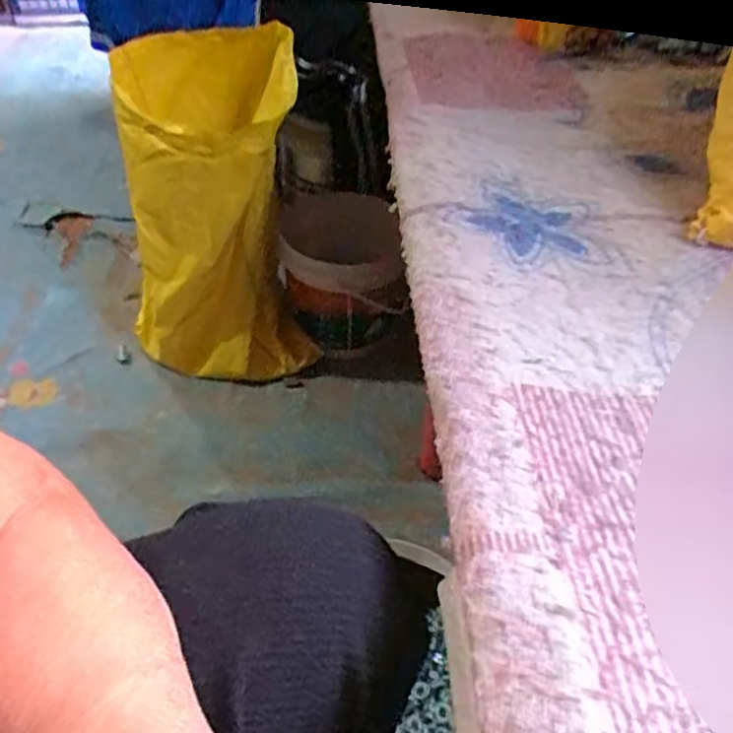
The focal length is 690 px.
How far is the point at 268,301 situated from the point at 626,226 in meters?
0.669

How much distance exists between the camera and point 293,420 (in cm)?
99.9

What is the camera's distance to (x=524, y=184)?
56.3 centimetres

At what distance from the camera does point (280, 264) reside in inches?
41.61

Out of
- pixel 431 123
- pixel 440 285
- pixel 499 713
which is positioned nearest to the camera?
pixel 499 713

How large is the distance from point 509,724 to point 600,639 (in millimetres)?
49

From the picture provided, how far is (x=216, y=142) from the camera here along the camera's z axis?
2.722ft

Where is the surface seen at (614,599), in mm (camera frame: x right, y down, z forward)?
(100, 94, 276)

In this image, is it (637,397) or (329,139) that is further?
(329,139)

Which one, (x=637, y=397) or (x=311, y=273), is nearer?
(x=637, y=397)

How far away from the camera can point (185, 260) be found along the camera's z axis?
931 mm

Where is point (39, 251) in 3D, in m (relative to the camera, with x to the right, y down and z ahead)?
(-0.611, -0.215, 1.283)

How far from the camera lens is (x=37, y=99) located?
5.412 ft

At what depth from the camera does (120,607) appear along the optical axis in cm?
25.5

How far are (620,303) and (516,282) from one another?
0.065 meters

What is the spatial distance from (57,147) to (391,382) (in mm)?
1029

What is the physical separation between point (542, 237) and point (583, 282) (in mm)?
57

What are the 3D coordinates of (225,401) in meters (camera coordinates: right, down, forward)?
(-0.212, 0.052, 1.029)

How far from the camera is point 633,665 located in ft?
0.839

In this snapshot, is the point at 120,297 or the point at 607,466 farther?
the point at 120,297

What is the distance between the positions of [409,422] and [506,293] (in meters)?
0.605

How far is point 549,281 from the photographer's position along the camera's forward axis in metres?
0.443

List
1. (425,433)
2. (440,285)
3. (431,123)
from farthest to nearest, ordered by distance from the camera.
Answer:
(425,433) → (431,123) → (440,285)
